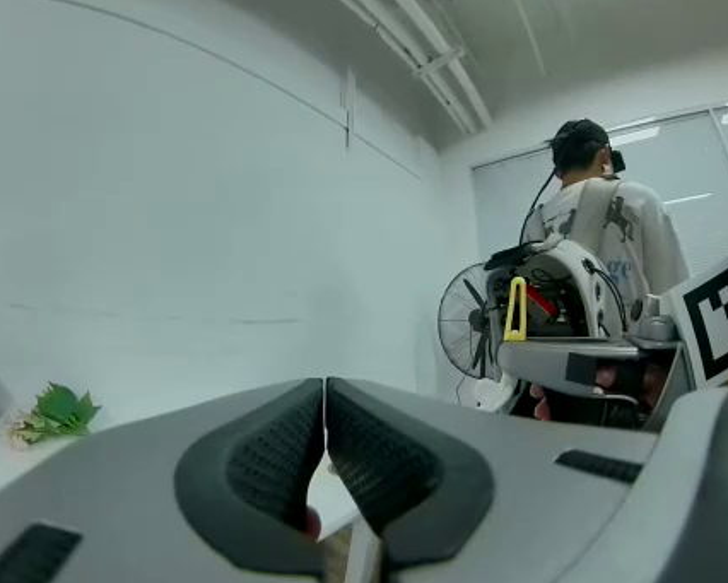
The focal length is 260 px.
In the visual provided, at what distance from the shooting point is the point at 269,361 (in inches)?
38.57

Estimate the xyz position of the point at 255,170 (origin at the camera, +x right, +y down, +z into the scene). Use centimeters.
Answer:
(-43.2, -48.7, 90.4)

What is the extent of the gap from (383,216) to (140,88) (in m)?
1.390

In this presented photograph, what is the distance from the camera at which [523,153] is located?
179.1cm

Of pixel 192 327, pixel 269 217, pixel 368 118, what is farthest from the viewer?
pixel 368 118

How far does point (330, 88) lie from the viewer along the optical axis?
1.221 meters

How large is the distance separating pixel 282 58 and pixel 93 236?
47.74 inches

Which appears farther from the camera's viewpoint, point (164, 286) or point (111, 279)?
point (164, 286)

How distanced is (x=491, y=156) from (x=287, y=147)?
181.7 cm

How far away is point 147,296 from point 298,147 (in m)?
0.905

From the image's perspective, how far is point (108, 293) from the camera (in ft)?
1.770

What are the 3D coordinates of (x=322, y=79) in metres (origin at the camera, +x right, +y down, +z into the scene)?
(-0.207, -1.208, 1.167)

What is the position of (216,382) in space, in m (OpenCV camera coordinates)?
(-0.509, 0.336, 0.810)

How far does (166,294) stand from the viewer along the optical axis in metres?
0.678

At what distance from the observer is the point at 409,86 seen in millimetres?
1990

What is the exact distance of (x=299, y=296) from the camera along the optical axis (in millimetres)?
1092

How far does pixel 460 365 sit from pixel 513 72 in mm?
2513

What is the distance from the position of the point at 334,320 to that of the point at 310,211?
537 mm

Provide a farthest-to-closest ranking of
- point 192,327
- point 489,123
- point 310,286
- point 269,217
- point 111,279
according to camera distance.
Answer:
point 489,123
point 310,286
point 269,217
point 192,327
point 111,279

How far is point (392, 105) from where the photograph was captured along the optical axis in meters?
1.723

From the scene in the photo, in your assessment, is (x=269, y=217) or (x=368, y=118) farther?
(x=368, y=118)

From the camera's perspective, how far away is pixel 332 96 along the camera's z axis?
4.044 ft

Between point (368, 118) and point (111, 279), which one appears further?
point (368, 118)
